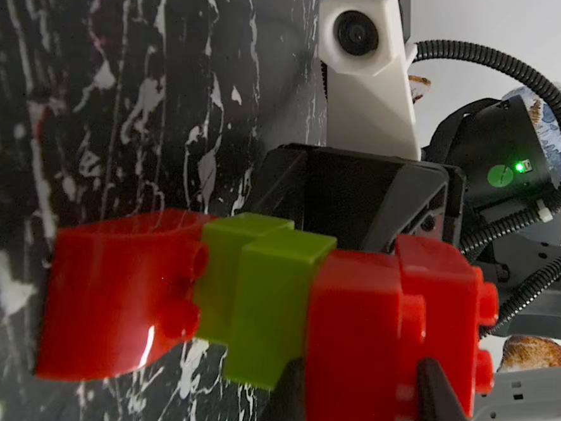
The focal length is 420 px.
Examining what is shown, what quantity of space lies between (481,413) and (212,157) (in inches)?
13.41

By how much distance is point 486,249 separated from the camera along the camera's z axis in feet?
0.87

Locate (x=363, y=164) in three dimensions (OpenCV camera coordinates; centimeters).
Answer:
(3.8, -2.0, 19.1)

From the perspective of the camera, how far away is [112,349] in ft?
0.36

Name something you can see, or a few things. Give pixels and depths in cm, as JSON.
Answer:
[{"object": "red brick", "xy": [359, 335], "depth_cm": 9.2}]

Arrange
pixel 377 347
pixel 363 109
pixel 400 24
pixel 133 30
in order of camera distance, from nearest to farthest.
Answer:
pixel 377 347
pixel 133 30
pixel 400 24
pixel 363 109

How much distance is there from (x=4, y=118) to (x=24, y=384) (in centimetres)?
5.4

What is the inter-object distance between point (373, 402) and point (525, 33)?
22.87 inches

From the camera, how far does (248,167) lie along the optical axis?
0.676 feet

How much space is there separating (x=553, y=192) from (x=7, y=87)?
0.791ft

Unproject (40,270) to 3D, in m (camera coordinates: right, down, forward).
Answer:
(-0.050, 0.011, 0.105)

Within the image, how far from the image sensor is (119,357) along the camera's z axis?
4.39 inches

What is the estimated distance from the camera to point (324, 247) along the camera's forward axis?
0.12 meters

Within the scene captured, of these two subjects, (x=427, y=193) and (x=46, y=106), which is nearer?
(x=46, y=106)

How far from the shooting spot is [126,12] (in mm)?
110

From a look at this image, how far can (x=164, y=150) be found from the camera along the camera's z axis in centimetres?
13.9

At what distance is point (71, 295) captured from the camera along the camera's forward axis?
10.8cm

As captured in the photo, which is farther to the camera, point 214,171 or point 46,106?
point 214,171
